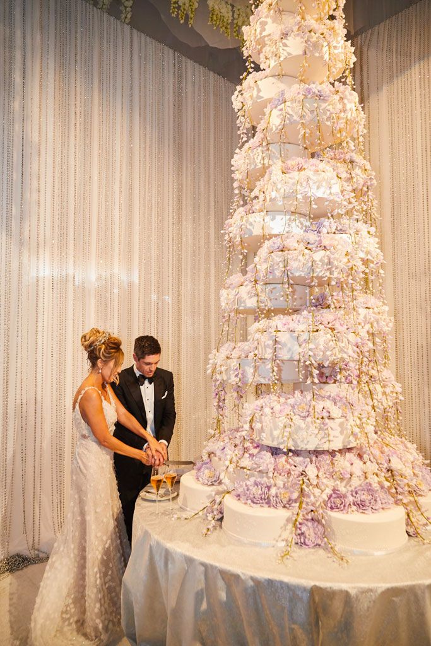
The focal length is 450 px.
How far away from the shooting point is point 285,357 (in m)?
2.34

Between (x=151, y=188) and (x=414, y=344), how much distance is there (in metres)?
3.04

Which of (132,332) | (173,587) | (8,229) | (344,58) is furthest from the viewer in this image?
(132,332)

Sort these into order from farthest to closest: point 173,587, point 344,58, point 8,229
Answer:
point 8,229, point 344,58, point 173,587

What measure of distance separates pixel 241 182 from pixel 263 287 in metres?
0.78

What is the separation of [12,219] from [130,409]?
1860 millimetres

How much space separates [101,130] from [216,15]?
1632 millimetres

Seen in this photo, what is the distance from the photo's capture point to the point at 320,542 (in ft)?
6.67

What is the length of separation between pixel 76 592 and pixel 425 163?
4.34m

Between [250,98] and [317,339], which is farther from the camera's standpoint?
[250,98]

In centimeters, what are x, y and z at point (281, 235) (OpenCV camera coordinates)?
(36, -48, 250)

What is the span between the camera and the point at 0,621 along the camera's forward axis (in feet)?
9.32

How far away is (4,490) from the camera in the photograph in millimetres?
3592

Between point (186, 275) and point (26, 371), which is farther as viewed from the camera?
point (186, 275)

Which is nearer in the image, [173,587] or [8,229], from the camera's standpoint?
[173,587]

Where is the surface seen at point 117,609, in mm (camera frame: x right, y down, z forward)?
(-583, 1709, 2693)

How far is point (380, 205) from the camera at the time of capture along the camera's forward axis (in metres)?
4.42

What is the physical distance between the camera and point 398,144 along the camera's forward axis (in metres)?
4.32

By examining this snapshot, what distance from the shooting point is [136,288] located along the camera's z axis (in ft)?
14.9

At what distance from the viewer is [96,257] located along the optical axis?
4270 mm

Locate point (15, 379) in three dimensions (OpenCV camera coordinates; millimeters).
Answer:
(-1649, 465, 3725)

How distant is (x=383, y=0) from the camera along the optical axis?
4.27 m

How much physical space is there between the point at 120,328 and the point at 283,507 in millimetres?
2713
